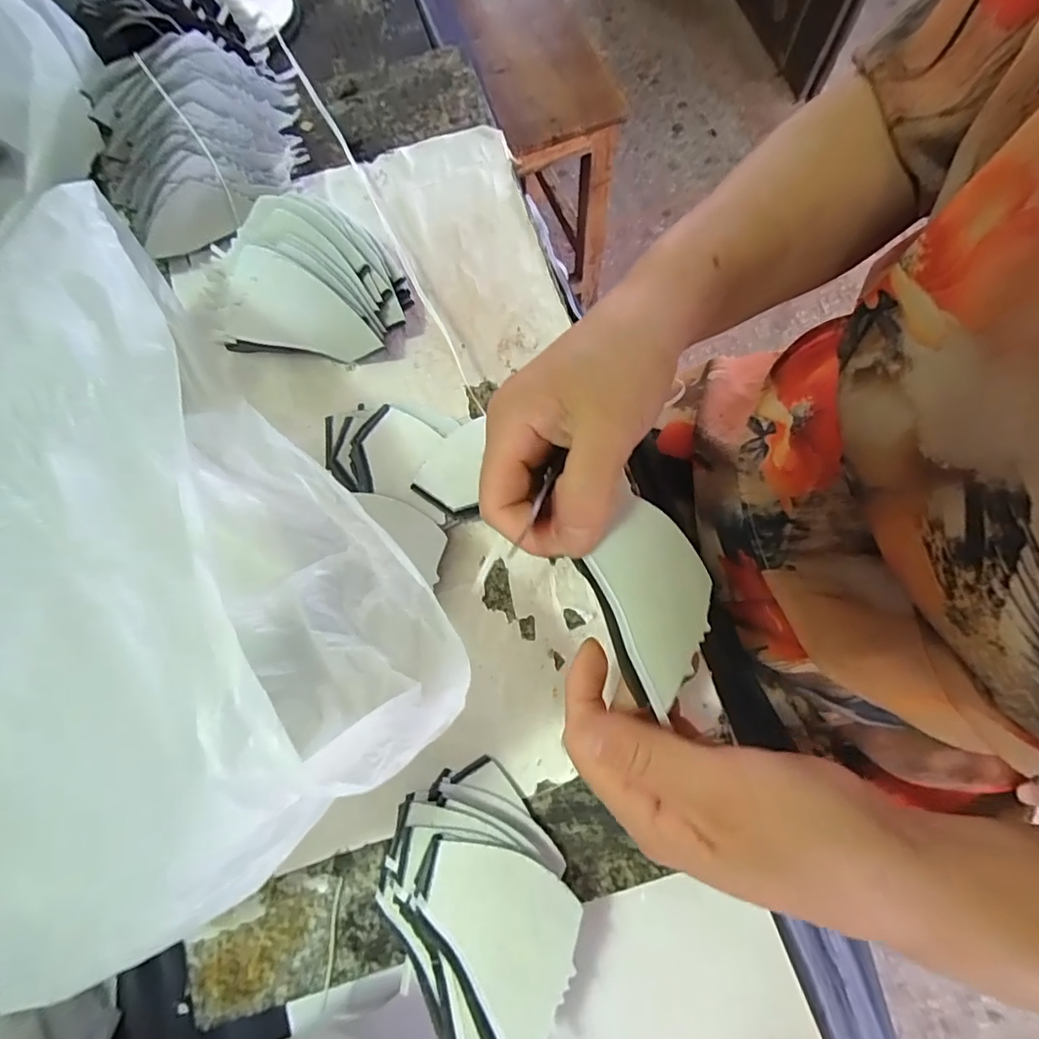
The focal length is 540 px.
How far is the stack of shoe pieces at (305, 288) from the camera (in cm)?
33.5
